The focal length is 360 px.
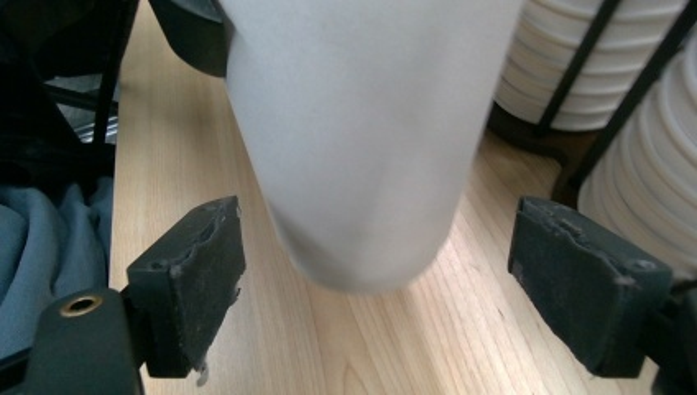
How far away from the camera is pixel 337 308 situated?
0.620ft

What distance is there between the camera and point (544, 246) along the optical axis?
0.263 feet

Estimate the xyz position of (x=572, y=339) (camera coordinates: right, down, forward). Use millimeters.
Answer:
(46, 29, 73)

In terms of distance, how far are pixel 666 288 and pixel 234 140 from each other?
24.8cm

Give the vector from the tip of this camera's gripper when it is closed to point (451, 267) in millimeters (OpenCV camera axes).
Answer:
(47, 31, 79)

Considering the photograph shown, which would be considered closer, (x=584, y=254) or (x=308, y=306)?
(x=584, y=254)

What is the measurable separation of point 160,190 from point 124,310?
0.209 meters

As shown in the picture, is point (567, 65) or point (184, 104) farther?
point (184, 104)

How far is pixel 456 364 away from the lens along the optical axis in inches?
6.63

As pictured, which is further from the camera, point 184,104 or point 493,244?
point 184,104

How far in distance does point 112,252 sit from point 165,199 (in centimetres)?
4.5

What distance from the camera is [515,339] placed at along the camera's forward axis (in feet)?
0.558

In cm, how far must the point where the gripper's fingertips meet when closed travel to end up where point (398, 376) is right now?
9.8

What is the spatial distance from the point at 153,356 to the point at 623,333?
0.282 feet

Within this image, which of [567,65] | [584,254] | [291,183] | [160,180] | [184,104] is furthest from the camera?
[184,104]

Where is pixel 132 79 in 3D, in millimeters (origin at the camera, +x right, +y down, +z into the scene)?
(-189, -103, 312)

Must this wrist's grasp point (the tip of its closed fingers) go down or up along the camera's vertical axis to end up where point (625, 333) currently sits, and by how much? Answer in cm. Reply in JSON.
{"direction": "down", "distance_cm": 1.8}

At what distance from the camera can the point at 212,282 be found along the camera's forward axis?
7.6cm

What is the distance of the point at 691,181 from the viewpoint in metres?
0.120

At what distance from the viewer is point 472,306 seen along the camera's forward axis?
7.10 inches

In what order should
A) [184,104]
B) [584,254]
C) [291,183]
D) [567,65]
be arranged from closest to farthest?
[584,254]
[291,183]
[567,65]
[184,104]

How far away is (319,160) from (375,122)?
0.70 inches

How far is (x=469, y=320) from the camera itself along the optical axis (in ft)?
0.582

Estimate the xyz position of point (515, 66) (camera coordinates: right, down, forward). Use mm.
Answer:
(93, -73, 198)

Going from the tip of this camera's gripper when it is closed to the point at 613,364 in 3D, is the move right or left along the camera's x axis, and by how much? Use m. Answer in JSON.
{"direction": "right", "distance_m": 0.041}

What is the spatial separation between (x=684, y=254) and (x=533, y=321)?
0.217ft

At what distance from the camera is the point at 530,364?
16.4 cm
